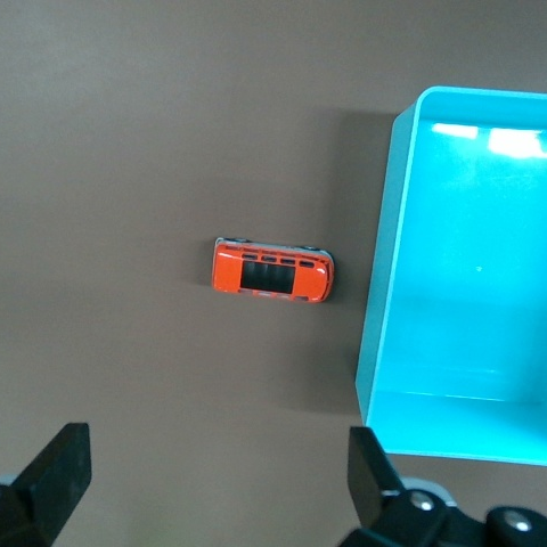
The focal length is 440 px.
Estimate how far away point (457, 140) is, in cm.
43.4
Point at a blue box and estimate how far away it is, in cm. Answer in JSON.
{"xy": [486, 361], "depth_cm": 49.0}
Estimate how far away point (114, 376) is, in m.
0.515
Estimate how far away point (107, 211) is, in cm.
46.7
